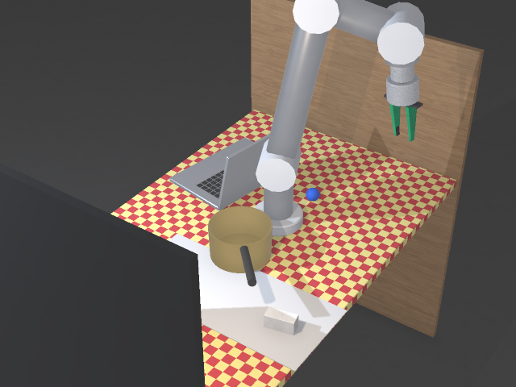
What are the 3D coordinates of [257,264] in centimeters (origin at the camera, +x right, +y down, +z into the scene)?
(-0.1, 18.4, 220.4)

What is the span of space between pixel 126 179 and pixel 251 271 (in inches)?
70.92

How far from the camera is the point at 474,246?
334.4 cm

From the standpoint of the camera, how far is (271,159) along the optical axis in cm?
219.8

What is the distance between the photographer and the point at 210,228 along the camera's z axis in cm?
223.6

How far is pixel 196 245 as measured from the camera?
229.8 centimetres

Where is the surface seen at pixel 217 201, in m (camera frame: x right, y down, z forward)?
(-0.118, 0.022, 2.447)

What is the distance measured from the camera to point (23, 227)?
1.634 meters

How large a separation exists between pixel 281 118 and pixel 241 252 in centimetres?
35.7

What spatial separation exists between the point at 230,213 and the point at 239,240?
82mm

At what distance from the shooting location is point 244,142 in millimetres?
2706

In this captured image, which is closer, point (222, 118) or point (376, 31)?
point (376, 31)

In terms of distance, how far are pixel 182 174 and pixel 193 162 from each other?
0.294 feet

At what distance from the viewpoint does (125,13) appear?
5.176 meters

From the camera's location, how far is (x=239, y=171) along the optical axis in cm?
237.2

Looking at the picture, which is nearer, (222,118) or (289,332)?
(289,332)

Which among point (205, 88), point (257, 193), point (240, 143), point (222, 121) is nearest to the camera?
point (257, 193)
